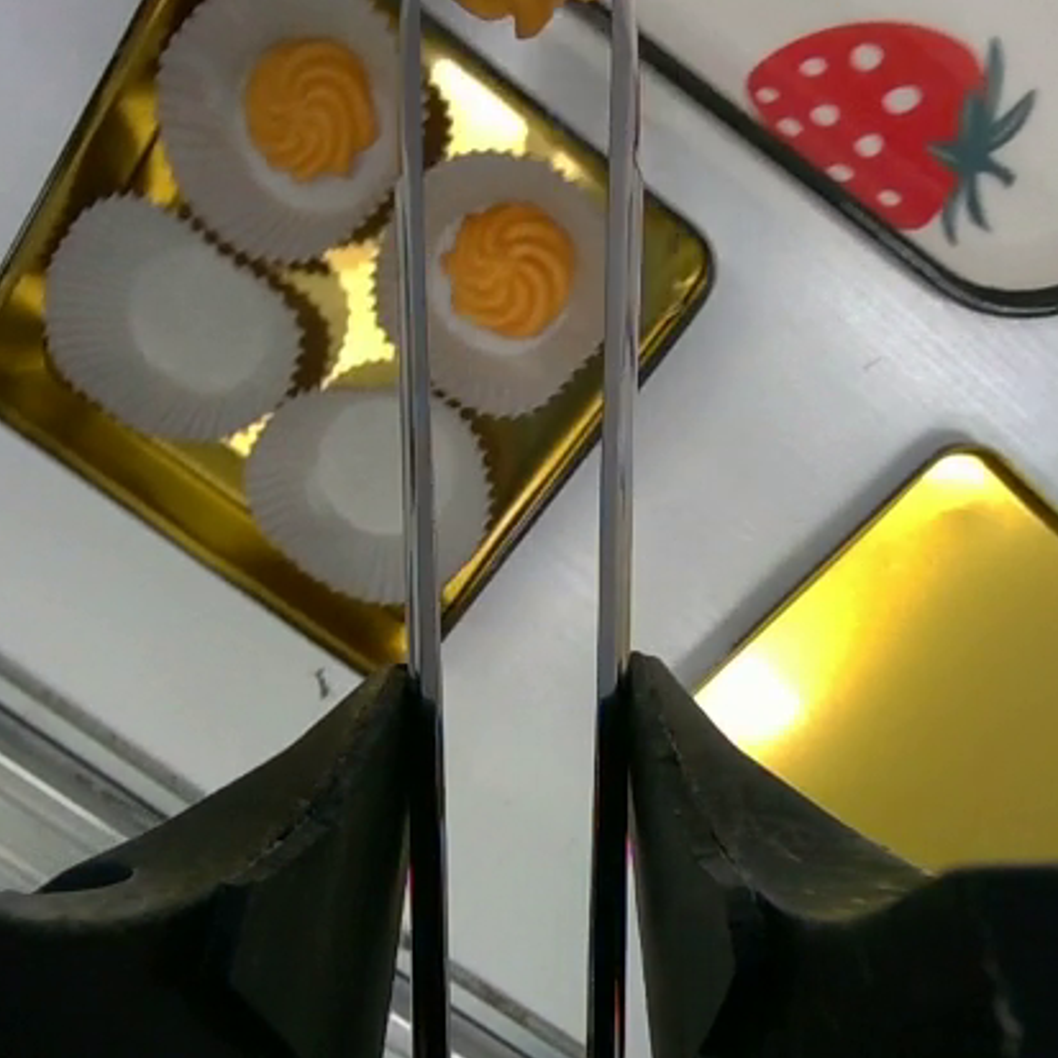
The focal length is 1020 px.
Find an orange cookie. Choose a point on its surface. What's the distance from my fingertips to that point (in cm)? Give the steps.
Where the fingertips would meet: at (522, 679), depth ≈ 14.9 cm
Orange cookie: at (311, 106), depth ≈ 30.8 cm
Ahead = object depth - fingertip depth = 30.8 - 14.9 = 15.9 cm
Right of the fingertips ≈ -7.1 cm
Down from the fingertips ≈ -15.5 cm
Straight-line distance = √(ahead² + right² + down²) = √(15.9² + (-7.1)² + (-15.5)²) = 23.3 cm
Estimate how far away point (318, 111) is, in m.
0.309
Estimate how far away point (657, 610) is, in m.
0.367
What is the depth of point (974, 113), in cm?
30.4
